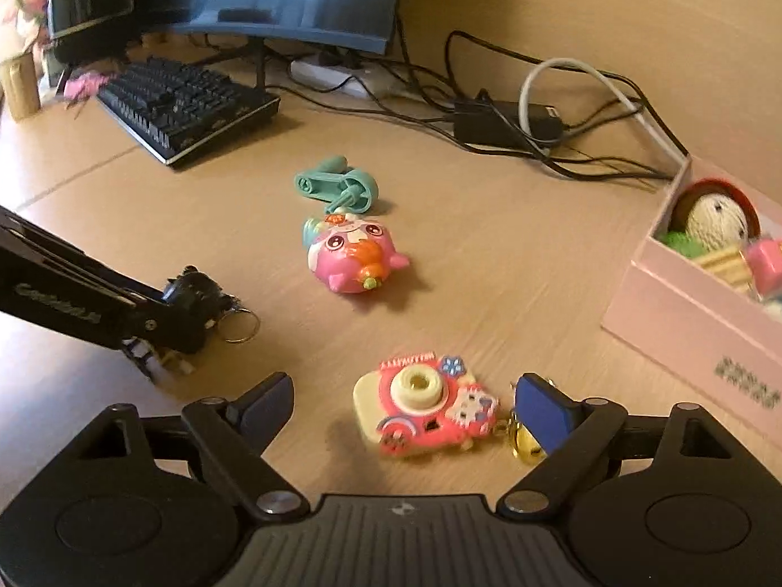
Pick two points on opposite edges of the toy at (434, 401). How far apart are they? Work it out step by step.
True size: about 6.0 cm
Edge pixels: (355, 411), (491, 395)
Apparent size = sqrt((491 - 355)^2 + (411 - 395)^2) = 137 px
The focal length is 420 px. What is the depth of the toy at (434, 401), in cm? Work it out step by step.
Depth = focal length * true size / apparent size = 420 * 6.0 / 137 = 18.4 cm
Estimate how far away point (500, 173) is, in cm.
37.2
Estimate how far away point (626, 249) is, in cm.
30.0
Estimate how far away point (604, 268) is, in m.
0.281
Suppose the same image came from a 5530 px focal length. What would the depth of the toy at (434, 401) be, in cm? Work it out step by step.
Depth = focal length * true size / apparent size = 5530 * 6.0 / 137 = 242.2 cm
